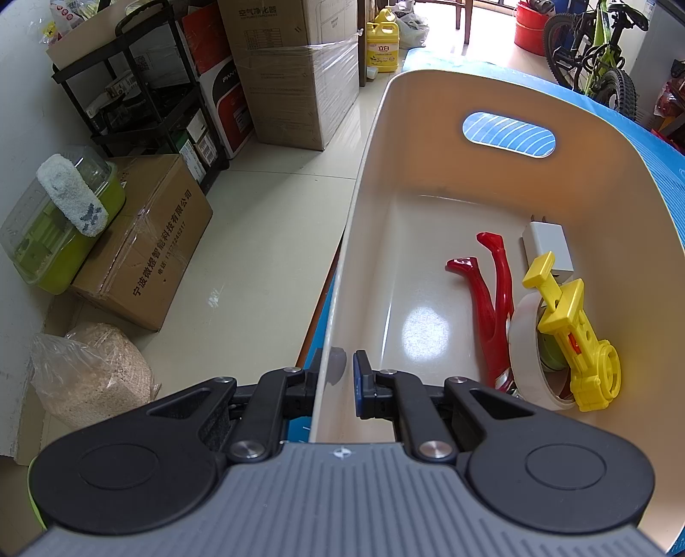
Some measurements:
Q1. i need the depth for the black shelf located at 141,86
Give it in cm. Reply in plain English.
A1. That's 49.3 centimeters.

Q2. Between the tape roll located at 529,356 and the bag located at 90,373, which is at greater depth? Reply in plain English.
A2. It's the bag.

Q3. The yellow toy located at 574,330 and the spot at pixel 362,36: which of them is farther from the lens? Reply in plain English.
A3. The spot at pixel 362,36 is farther.

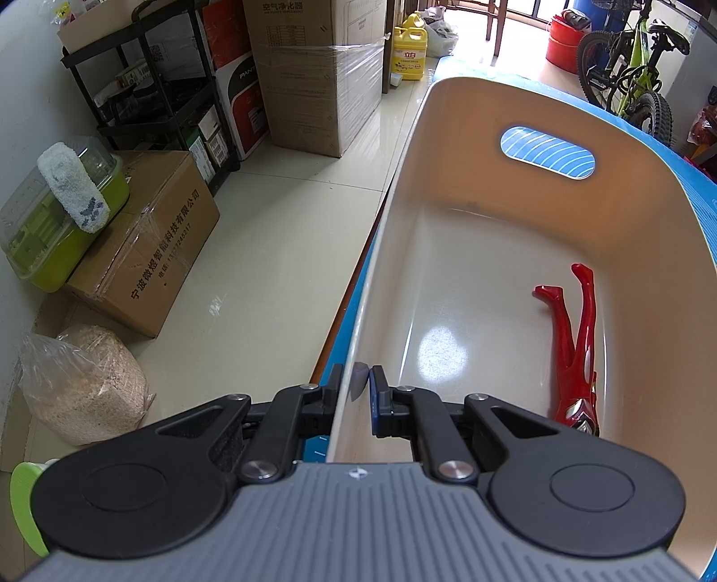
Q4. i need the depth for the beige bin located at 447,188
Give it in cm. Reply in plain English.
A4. That's 25.1 centimeters.

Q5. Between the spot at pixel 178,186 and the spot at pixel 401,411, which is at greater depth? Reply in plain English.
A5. It's the spot at pixel 178,186.

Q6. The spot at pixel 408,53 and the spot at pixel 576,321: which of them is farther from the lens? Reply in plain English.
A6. The spot at pixel 408,53 is farther.

